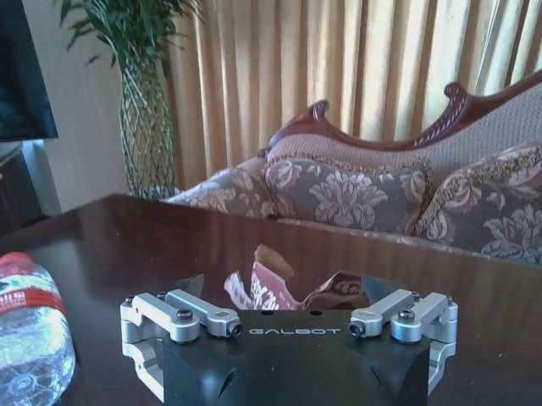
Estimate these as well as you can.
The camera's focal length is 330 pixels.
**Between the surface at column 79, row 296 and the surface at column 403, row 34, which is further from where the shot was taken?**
the surface at column 403, row 34

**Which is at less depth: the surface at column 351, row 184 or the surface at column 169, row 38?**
the surface at column 351, row 184

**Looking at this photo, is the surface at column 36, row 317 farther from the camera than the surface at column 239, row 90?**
no

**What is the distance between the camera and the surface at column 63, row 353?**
0.25m

